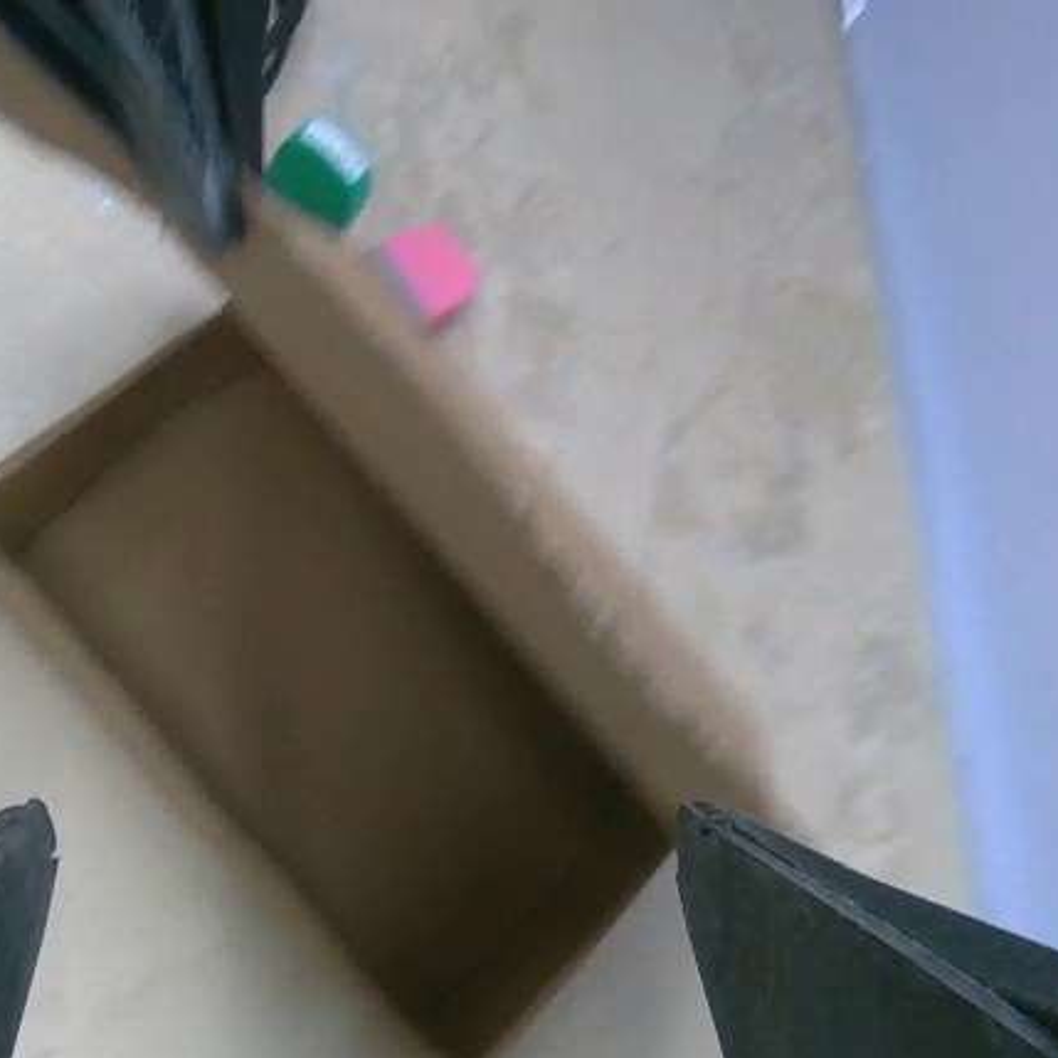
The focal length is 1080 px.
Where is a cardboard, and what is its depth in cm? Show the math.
Location: (311, 580)
Edge pixels: (132, 375), (619, 909)
Span in the image = sqrt((619 - 132)^2 + (909 - 375)^2) = 723 px
Real span ≈ 27.0 cm
Depth = focal length * real span / span in the image = 1080 * 27.0 / 723 = 40.3 cm
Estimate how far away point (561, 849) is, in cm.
45.1
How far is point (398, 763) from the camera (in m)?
0.44
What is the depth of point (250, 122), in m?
0.19
